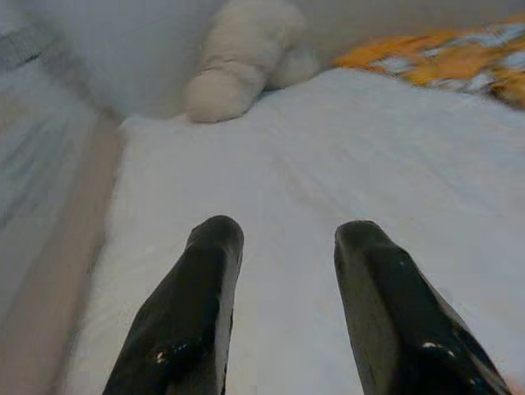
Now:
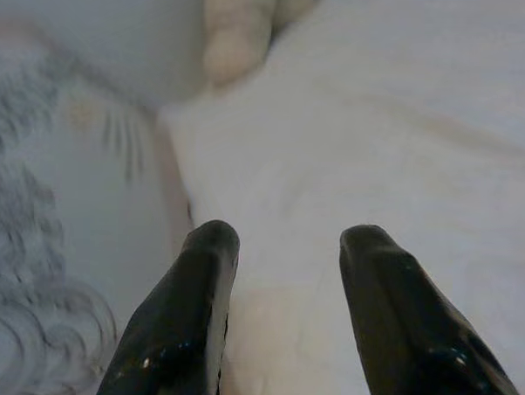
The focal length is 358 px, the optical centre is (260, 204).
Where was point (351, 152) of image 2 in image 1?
[284, 253]
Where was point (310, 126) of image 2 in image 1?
[259, 205]
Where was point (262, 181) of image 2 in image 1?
hidden
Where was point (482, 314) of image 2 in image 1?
out of view
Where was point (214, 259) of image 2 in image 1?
on the gripper
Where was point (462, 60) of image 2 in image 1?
[415, 201]
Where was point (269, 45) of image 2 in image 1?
[256, 100]
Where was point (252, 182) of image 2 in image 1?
[179, 242]
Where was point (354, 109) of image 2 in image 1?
[305, 206]
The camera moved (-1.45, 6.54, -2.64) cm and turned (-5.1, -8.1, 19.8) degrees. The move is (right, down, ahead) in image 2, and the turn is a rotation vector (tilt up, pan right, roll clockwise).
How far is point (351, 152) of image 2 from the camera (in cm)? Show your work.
Same point in image 1: (284, 253)
Lens distortion: small
Without the rotation = (284, 253) rotated by (5.1, 8.1, -19.8) degrees = (344, 202)
Disparity in y = 202 - 152 = 50 px
Pixels from centre = 202 - 204 = -2 px
Depth = (focal length × move down - pixels from centre × move ahead) / disparity = (358 × 6.54 - (-2) × (-2.64)) / 50 = (2341.32 - 5.28) / 50 = 2336.04 / 50 = 46.7 cm
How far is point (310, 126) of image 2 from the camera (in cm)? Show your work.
Same point in image 1: (259, 205)
Lens distortion: small
Without the rotation = (259, 205) rotated by (5.1, 8.1, -19.8) degrees = (304, 165)
Disparity in y = 165 - 126 = 39 px
Pixels from centre = 165 - 204 = -39 px
Depth = (focal length × move down - pixels from centre × move ahead) / disparity = (358 × 6.54 - (-39) × (-2.64)) / 39 = (2341.32 - 102.96) / 39 = 2238.36 / 39 = 57.4 cm
